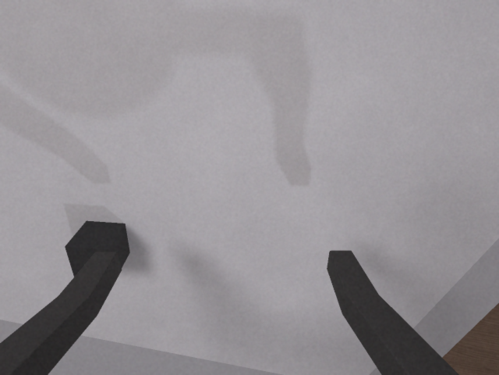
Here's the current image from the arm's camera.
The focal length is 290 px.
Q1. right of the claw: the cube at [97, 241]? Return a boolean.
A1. False

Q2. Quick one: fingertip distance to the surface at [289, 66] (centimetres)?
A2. 8.0 centimetres away.

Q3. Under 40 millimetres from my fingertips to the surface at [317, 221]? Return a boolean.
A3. False

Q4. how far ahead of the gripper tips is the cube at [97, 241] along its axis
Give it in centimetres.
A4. Looks like 2.2 centimetres.

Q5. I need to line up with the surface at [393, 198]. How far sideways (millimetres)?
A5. It's 80 millimetres right.

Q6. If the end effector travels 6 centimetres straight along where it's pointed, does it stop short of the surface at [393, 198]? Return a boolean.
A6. False

